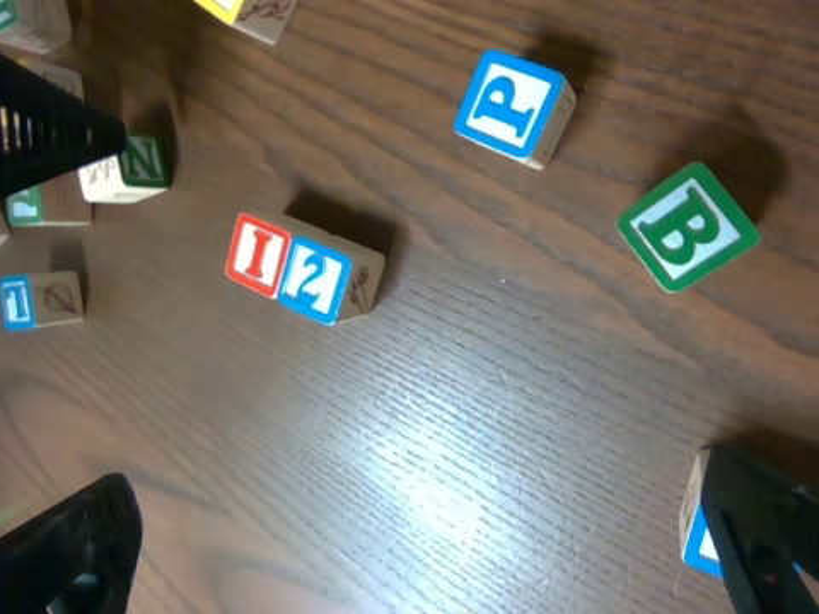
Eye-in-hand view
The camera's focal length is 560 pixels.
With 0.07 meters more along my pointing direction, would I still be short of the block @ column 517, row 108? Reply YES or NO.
YES.
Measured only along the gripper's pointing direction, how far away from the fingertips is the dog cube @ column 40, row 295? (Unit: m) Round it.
Around 0.21 meters.
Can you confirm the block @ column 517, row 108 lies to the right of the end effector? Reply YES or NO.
YES.
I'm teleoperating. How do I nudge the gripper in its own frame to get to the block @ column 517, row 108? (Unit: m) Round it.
Right: 0.04 meters, up: 0.05 meters, forward: 0.12 meters.
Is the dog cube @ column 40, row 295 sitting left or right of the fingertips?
Left.
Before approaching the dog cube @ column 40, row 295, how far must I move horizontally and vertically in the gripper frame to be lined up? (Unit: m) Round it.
Left: 0.21 meters, down: 0.05 meters.
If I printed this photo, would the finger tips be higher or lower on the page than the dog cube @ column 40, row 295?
Lower.
